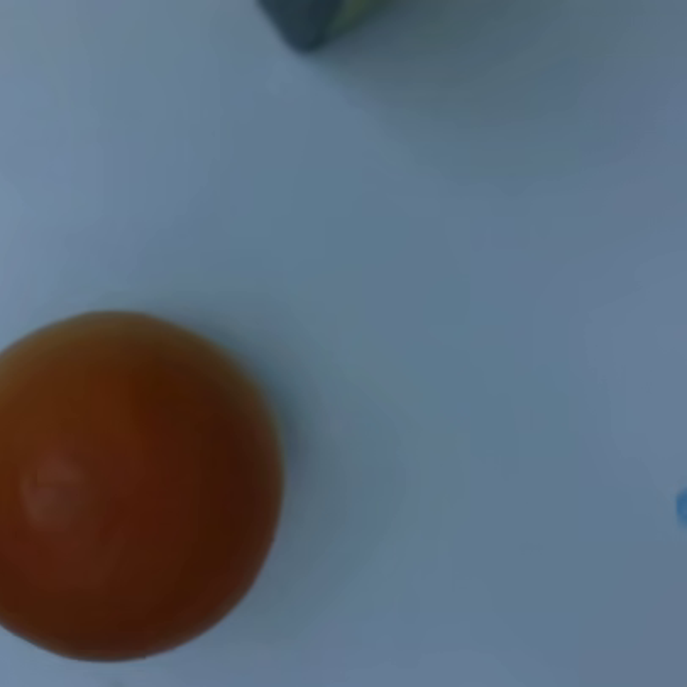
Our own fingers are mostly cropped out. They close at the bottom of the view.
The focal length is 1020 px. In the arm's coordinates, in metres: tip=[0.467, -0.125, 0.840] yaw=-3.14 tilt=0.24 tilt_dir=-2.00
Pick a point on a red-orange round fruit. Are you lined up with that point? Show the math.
Red-orange round fruit: at (112, 472)
Going straight down, the gripper lands at: (239, 521)
Offset right in the picture: about -0.022 m
Offset up in the picture: about 0.011 m
Picture right, in the arm's axes = (cos(yaw), sin(yaw)) = (cos(-3.14), sin(-3.14)) = (-1.000, -0.002)
Picture up, in the arm's axes = (-sin(yaw), cos(yaw)) = (0.002, -1.000)
Move = offset right * picture right + offset up * picture up = -0.022 * (-1.000, -0.002) + 0.011 * (0.002, -1.000) = (0.022, -0.011) m
Goal = tip + move = (0.467, -0.125) + (0.022, -0.011) = (0.489, -0.136) m
Length of the move = sqrt(0.022^2 + (-0.011)^2) = 0.025 m
Lined up (within 0.02 m)? 0.025 >= 0.02, so no
